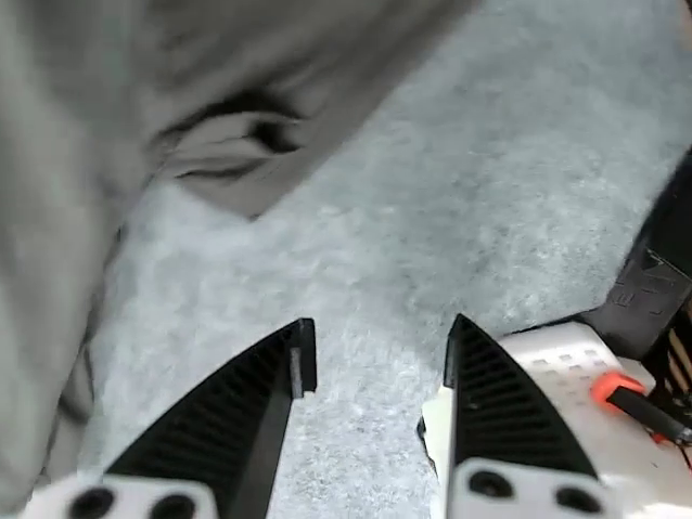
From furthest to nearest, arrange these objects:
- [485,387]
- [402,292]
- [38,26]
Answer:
[402,292] > [38,26] > [485,387]

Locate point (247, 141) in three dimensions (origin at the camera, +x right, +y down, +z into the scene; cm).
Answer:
(-4.0, -4.8, 19.7)

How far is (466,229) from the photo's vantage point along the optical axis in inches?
8.46

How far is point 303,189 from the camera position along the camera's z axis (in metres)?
0.206

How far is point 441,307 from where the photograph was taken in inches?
9.06

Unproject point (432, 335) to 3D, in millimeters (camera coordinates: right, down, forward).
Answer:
(41, 36, 236)

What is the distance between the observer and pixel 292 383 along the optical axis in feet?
0.400

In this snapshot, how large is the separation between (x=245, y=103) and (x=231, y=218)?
0.159 feet

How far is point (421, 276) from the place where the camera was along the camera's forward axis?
22.3 cm

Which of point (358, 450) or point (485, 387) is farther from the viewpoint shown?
point (358, 450)

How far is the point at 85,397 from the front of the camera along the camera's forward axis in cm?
24.9

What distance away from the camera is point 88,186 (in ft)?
0.666

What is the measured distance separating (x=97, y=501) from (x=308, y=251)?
152mm

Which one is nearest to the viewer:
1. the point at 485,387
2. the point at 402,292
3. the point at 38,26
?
the point at 485,387

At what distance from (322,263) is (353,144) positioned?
5.4 cm

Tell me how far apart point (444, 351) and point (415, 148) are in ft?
0.327

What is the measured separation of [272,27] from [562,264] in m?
0.157

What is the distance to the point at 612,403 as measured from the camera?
22.8 cm

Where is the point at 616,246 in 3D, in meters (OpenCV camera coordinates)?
(0.118, -0.006, 0.220)

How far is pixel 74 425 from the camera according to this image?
25.6cm

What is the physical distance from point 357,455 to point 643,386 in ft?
0.469

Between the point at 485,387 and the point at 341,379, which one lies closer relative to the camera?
the point at 485,387
